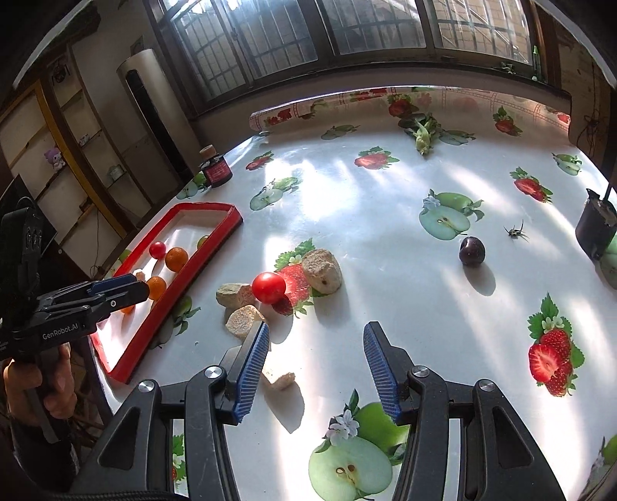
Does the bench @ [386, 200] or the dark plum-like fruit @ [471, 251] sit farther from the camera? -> the bench
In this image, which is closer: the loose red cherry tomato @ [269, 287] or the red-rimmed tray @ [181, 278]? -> the loose red cherry tomato
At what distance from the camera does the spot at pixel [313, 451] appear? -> ~134 mm
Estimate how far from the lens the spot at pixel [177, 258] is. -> ~294 mm
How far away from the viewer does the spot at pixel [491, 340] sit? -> ~144 mm
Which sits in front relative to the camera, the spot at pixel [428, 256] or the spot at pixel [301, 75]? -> the spot at pixel [428, 256]
